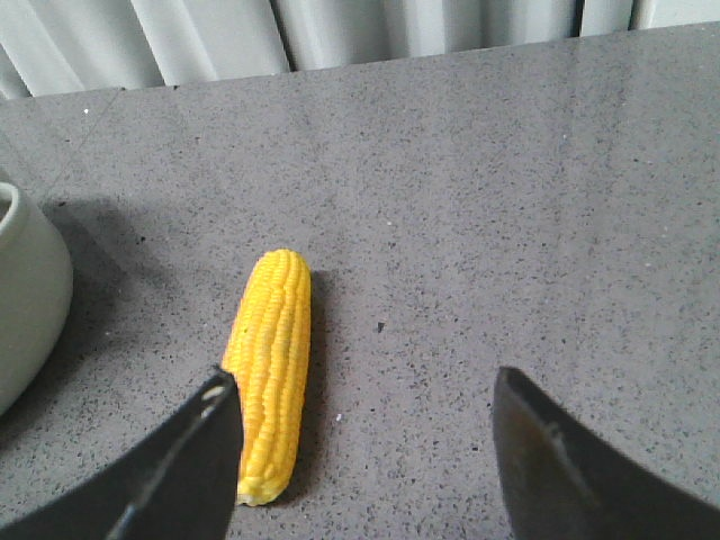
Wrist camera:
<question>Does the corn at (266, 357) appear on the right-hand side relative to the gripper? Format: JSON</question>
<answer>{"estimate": false}</answer>
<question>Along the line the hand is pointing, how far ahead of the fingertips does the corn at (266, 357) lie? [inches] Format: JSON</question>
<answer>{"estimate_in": 6.4}</answer>
